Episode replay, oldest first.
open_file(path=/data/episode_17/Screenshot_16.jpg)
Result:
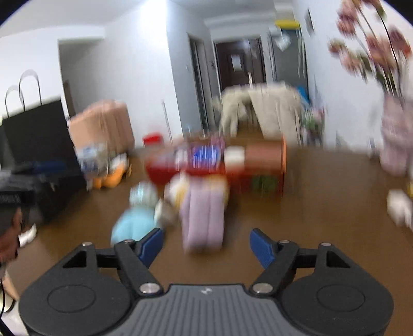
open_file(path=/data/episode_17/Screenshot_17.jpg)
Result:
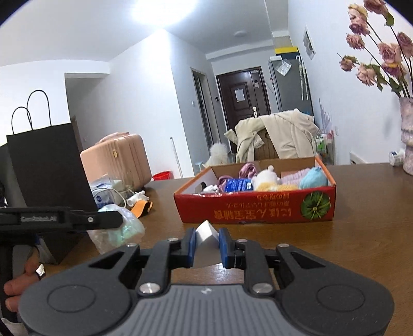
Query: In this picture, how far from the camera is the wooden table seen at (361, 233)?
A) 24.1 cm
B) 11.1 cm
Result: A
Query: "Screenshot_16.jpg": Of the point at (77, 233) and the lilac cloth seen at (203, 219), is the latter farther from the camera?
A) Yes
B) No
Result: B
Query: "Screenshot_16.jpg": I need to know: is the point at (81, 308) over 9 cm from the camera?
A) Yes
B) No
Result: B
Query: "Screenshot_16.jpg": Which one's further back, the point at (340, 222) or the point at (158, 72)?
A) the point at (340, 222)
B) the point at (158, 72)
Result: B
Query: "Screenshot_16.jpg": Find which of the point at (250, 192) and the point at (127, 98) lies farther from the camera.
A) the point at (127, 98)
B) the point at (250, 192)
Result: A
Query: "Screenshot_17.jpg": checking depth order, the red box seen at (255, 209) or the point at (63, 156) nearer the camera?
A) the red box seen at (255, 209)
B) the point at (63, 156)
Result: A
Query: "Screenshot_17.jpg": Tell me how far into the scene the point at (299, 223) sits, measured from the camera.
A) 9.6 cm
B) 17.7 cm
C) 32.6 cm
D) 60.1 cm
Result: C
